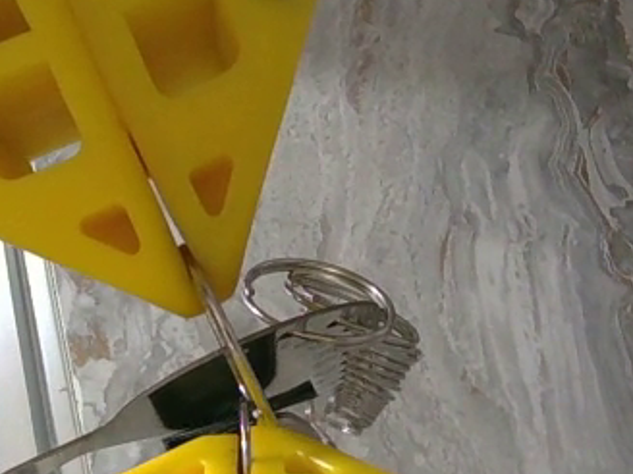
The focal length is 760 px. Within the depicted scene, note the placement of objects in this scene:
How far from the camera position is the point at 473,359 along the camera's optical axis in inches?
13.63

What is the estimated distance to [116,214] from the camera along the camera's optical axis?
81 millimetres

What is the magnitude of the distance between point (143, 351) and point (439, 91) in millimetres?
196

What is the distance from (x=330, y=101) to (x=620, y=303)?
6.50 inches

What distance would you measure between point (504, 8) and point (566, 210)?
117mm

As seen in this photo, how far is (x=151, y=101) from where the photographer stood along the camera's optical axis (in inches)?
3.03

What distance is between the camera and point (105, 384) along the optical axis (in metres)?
0.334

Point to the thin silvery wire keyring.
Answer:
[224,342]

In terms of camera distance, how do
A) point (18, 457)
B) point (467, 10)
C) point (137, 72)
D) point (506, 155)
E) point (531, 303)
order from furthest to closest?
1. point (467, 10)
2. point (506, 155)
3. point (531, 303)
4. point (18, 457)
5. point (137, 72)

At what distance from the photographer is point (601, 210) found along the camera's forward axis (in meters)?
0.372

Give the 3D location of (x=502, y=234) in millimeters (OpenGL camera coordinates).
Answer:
(86, 2, -366)

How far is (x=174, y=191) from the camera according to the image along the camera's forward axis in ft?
0.262

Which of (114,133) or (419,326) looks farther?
(419,326)

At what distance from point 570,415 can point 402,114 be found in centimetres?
15.9

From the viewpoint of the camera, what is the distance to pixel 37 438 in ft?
1.069

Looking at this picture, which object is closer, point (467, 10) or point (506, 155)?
point (506, 155)

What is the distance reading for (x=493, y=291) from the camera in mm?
357

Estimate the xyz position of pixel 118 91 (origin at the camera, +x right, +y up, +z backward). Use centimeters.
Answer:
(-2.1, 1.5, -7.6)
